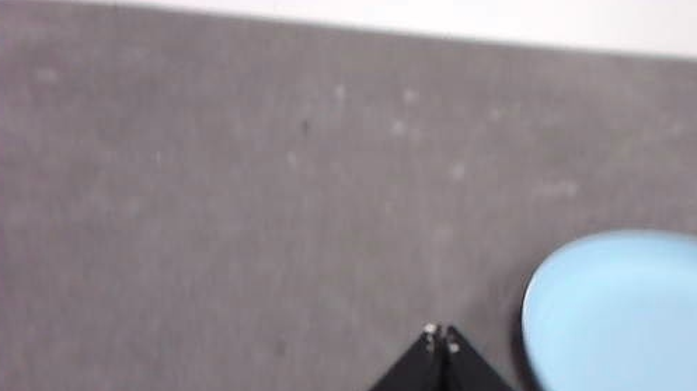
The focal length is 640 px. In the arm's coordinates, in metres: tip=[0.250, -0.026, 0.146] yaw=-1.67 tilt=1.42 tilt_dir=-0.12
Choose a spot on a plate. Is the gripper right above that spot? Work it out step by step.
Plate: at (683, 360)
Where the gripper would land: below the picture
Error right in the picture ≈ 0.146 m
Error up in the picture ≈ 0.156 m
Picture right, in the arm's axes = (cos(yaw), sin(yaw)) = (cos(-1.67), sin(-1.67)) = (-0.099, -0.995)
Picture up, in the arm's axes = (-sin(yaw), cos(yaw)) = (0.995, -0.099)
Move = error right × picture right + error up × picture up = 0.146 × (-0.099, -0.995) + 0.156 × (0.995, -0.099) = (0.141, -0.161) m
Goal = tip + move = (0.250, -0.026) + (0.141, -0.161) = (0.391, -0.187) m
Distance to move = √(0.141² + (-0.161)²) = 0.214 m
Lined up (within 0.02 m)? 0.214 ≥ 0.02, so no
